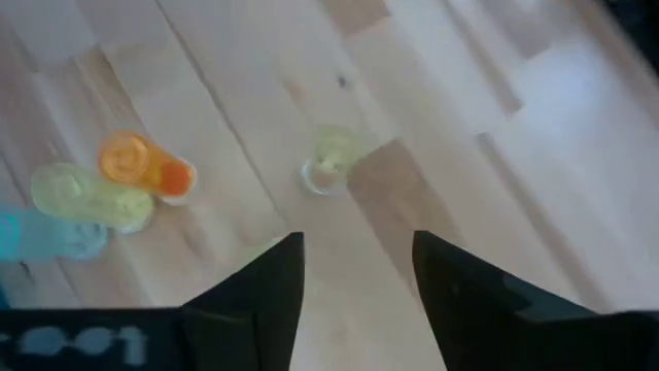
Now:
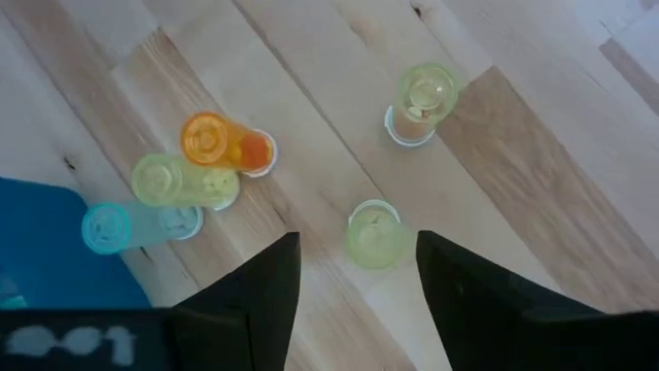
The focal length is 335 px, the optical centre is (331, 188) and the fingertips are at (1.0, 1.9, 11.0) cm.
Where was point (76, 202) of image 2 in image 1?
out of view
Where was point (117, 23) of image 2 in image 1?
[51, 31]
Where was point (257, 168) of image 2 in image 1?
[175, 194]
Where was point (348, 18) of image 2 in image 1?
[283, 76]
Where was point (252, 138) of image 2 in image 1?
[175, 165]
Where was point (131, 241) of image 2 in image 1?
[14, 252]
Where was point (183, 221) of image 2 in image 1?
[83, 238]
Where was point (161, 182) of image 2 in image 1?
[66, 193]
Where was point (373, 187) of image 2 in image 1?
[285, 226]
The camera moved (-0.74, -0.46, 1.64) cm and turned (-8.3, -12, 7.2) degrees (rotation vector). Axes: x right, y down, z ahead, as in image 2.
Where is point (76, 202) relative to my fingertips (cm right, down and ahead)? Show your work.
Same point in image 1: out of view, so can't triangulate
Estimated depth ≈ 20.4 cm
Right of the camera ≈ -15.8 cm
Down from the camera ≈ 0.9 cm
From the fingertips = (right, down, depth) − fingertips = (-15.8, 0.9, 20.4) − (1.0, 1.9, 11.0) = (-16.8, -1.0, 9.4) cm
Is that point where the fingertips would close? no
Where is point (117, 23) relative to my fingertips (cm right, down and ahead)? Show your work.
Same point in image 1: (51, 31)
Lens distortion: small
Corrected for the turn = (51, 31) rotated by (8.3, 12, -7.2) degrees = (122, 26)
Parallax in x = 122 − 117 = 5 px, too small to triangulate
Estimated depth ≈ 20.7 cm
Right of the camera ≈ -13.4 cm
Down from the camera ≈ -10.4 cm
From the fingertips = (right, down, depth) − fingertips = (-13.4, -10.4, 20.7) − (1.0, 1.9, 11.0) = (-14.4, -12.3, 9.7) cm
Is that point where the fingertips would close? no
